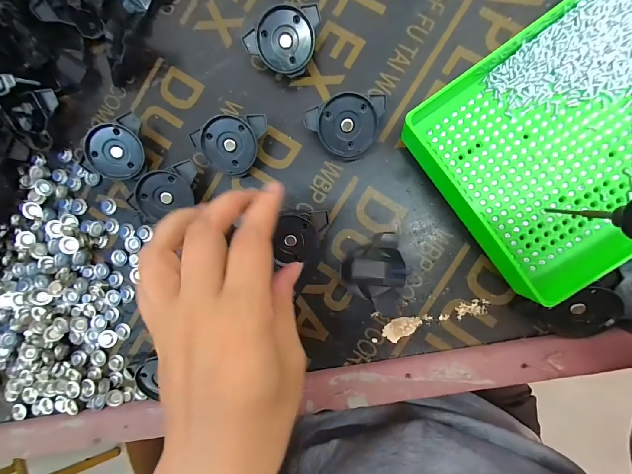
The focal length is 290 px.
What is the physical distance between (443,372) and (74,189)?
0.340 metres

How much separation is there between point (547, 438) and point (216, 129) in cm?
55.7

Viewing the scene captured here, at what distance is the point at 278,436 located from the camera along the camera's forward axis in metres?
0.132

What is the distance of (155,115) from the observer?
25.1cm

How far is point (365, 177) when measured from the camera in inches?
9.07

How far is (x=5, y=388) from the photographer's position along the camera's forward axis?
263 millimetres

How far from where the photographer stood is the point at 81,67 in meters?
0.251

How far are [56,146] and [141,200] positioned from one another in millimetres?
111

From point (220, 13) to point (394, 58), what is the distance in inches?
5.86

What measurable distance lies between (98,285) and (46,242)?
0.059m

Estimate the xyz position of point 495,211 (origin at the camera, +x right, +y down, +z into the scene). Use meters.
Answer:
(0.127, -0.018, 0.206)

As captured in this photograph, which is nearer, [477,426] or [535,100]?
[535,100]

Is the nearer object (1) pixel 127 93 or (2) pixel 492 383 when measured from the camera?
(2) pixel 492 383

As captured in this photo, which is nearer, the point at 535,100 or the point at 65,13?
the point at 535,100

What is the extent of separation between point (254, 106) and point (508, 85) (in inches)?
7.37

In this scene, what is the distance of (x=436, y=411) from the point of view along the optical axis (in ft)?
0.943

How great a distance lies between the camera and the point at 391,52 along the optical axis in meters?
0.227

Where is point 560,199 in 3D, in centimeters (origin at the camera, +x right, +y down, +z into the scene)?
(16.8, -2.6, 20.1)

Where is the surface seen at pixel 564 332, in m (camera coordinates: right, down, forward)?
(0.173, 0.067, 0.204)

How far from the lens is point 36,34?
0.244 metres

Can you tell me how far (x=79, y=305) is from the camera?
25.5 centimetres
